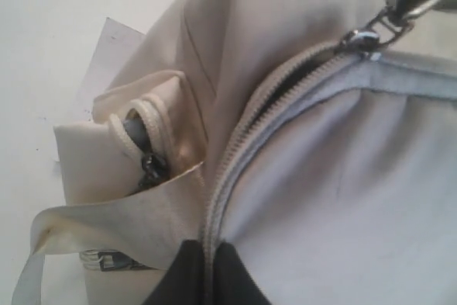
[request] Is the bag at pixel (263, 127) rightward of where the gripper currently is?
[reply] Yep
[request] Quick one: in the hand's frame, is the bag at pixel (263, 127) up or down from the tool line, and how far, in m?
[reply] 0.044 metres up.
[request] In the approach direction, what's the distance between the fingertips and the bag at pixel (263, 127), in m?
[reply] Approx. 0.008 metres.
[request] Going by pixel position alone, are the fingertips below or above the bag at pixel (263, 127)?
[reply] Below.
